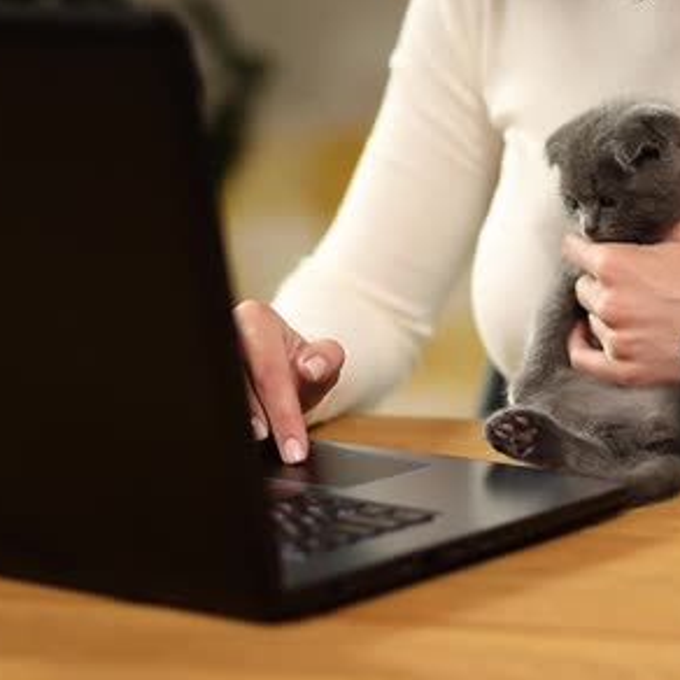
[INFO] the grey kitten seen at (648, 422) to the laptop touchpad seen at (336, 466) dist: 0.17 meters.
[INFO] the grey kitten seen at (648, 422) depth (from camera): 1.25 meters.
